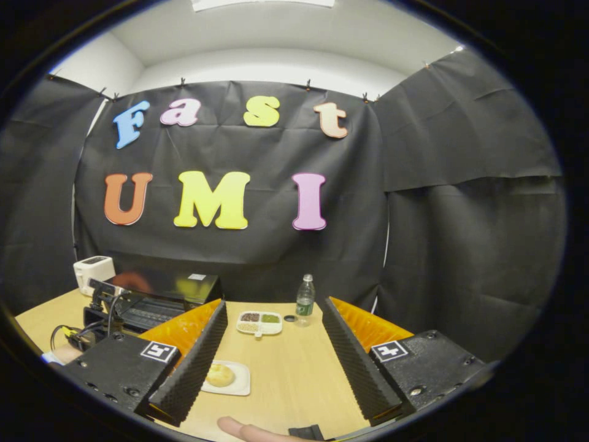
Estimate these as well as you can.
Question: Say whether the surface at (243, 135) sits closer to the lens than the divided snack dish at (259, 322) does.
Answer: nope

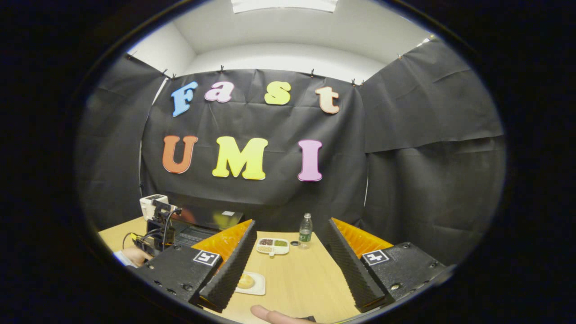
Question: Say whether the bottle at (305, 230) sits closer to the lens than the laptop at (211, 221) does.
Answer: nope

